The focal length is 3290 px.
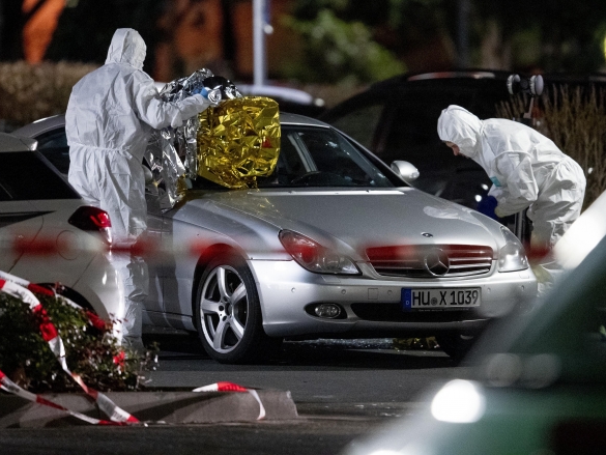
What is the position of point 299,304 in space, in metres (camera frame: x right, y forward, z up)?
(-0.02, 17.84, -0.42)

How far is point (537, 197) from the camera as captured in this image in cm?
2092

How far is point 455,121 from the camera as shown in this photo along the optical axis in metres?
20.9

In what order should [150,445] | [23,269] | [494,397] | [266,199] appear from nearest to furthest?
[494,397] → [150,445] → [23,269] → [266,199]

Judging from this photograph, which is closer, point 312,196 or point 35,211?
point 35,211

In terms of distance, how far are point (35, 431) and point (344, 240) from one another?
4.77 m

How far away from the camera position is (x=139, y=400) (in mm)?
13877

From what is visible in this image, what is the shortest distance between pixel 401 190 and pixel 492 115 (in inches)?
234

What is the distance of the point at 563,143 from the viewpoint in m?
25.9

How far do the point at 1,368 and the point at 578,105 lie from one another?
12421 millimetres

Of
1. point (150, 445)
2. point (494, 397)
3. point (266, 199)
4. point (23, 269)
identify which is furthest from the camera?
point (266, 199)

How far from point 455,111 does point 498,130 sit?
34 centimetres

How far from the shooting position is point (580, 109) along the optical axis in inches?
1019

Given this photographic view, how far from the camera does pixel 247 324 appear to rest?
18126mm

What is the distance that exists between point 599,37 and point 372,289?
58.7m

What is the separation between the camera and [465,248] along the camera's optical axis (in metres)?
18.3

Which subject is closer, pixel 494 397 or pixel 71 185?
pixel 494 397

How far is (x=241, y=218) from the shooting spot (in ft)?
60.4

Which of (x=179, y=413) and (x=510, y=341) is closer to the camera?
(x=510, y=341)

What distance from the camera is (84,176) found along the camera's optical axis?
1843 centimetres

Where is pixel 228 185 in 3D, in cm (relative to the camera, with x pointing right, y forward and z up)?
(-45, 1986, 26)

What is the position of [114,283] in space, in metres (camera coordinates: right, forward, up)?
(-0.95, 16.58, -0.28)

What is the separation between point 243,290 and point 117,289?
175 cm
